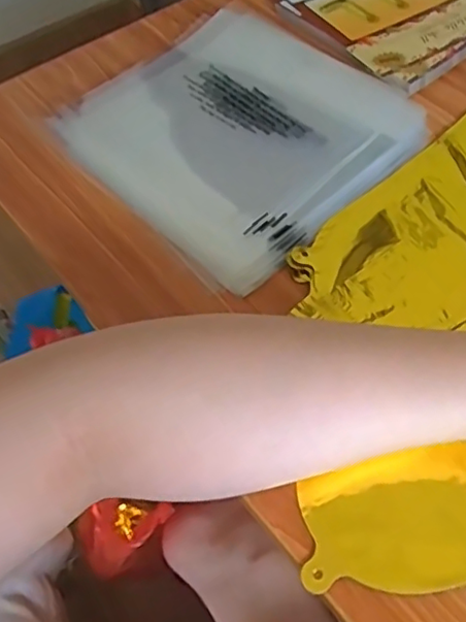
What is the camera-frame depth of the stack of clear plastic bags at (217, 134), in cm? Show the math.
Edge pixels: (51, 120), (425, 141)
True span parallel to the image plane: about 29.2 cm
Span in the image = sqrt((425 - 51)^2 + (141 - 120)^2) = 375 px
Focal length: about 620 px
Distance = focal length * true span / span in the image = 620 * 29.2 / 375 = 48.3 cm
